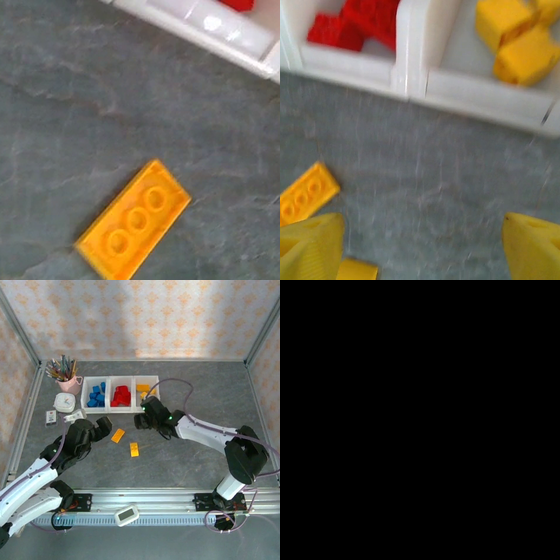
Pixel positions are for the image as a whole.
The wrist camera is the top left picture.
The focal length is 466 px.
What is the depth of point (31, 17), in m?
0.27
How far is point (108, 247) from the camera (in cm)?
23.5
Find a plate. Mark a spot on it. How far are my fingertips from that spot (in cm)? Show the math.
Where the fingertips would meet: pixel (173, 246), depth ≈ 9.4 cm
Plate: pixel (133, 221), depth ≈ 25.0 cm
Forward = object depth - fingertip depth = 25.0 - 9.4 = 15.6 cm
Right of the fingertips ≈ -2.0 cm
Down from the fingertips ≈ 4.4 cm
Distance = √(forward² + right² + down²) = √(15.6² + (-2.0)² + 4.4²) = 16.3 cm
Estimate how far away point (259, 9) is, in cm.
33.6
